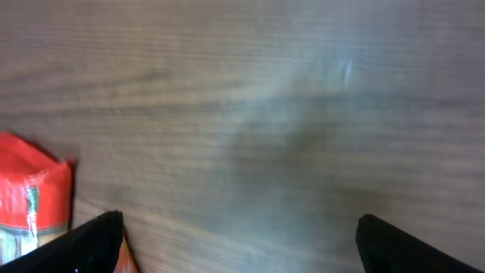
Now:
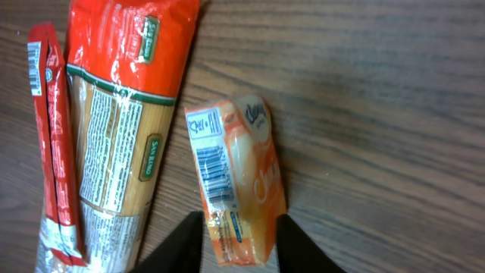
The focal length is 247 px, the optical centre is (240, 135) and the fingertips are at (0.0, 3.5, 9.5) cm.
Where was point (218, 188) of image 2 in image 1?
out of view
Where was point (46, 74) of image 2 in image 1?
out of view
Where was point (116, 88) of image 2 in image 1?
[15, 231]
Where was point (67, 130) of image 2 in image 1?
out of view
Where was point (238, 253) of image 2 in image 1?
out of view
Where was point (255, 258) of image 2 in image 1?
out of view
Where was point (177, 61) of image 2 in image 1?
[59, 204]
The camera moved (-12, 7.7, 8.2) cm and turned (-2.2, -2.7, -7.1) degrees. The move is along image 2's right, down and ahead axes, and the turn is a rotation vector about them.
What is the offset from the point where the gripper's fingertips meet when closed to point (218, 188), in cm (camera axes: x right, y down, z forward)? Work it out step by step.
Same point in image 1: out of view, so can't triangulate
Depth by eye ≈ 10.7 cm
Right of the camera = (x - centre x) * depth / focal length = (218 - 240) * 10.7 / 247 = -1.0 cm
Down from the camera = (y - centre y) * depth / focal length = (188 - 135) * 10.7 / 247 = 2.3 cm
Offset = (right, down, depth) - fingertips = (-1.0, 2.3, 10.7) - (0.0, 3.5, 9.5) = (-1.0, -1.2, 1.2) cm
Between the fingers? no
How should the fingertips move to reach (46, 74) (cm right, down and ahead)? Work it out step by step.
Same point in image 1: out of view, so can't triangulate
Depth by eye ≈ 14.5 cm
Right of the camera = (x - centre x) * depth / focal length = (46 - 240) * 14.5 / 247 = -11.4 cm
Down from the camera = (y - centre y) * depth / focal length = (74 - 135) * 14.5 / 247 = -3.6 cm
Offset = (right, down, depth) - fingertips = (-11.4, -3.6, 14.5) - (0.0, 3.5, 9.5) = (-11.4, -7.1, 5.0) cm
Between the fingers? no
